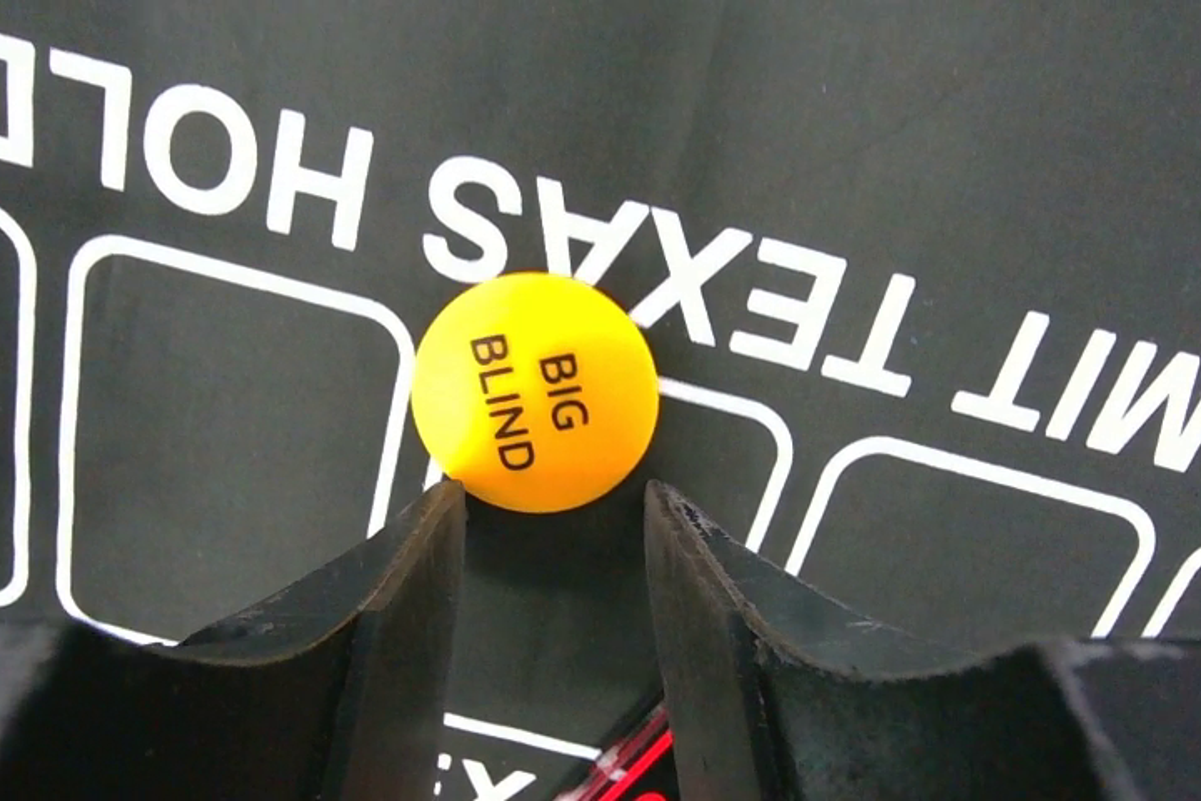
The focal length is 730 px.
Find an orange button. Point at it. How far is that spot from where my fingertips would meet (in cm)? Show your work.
Where the fingertips would meet: at (549, 539), depth ~ 14.8 cm
Orange button: at (534, 392), depth ~ 13.6 cm
Ahead = object depth - fingertip depth = 13.6 - 14.8 = -1.2 cm
Right of the fingertips ~ -0.3 cm
Down from the fingertips ~ -2.9 cm
Distance = sqrt(ahead**2 + right**2 + down**2) = sqrt((-1.2)**2 + (-0.3)**2 + (-2.9)**2) = 3.2 cm
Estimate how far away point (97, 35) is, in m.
0.130
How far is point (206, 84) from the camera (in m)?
0.131
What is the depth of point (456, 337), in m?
0.135
